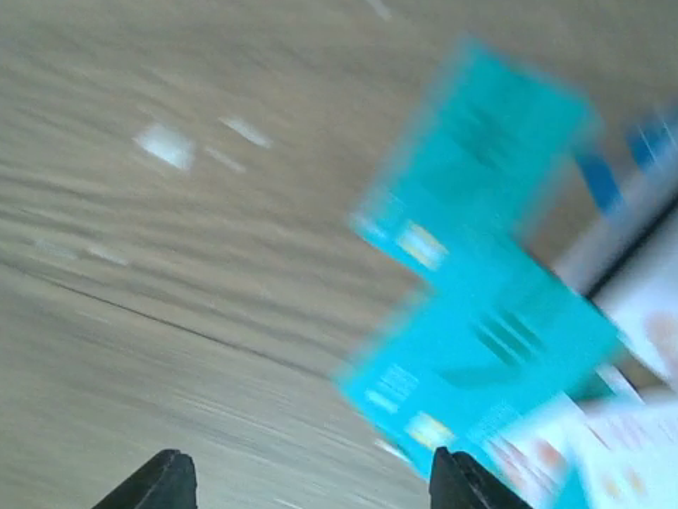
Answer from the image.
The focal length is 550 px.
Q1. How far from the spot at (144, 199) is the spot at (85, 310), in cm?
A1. ~6.4 centimetres

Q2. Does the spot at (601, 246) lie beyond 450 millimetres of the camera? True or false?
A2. false

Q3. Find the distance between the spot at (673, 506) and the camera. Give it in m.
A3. ~0.190 metres

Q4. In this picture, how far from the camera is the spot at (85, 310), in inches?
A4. ~10.5 inches

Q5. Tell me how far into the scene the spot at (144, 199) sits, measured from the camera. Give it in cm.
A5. ~26.2 centimetres

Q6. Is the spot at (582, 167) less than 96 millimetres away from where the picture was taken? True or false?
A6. false

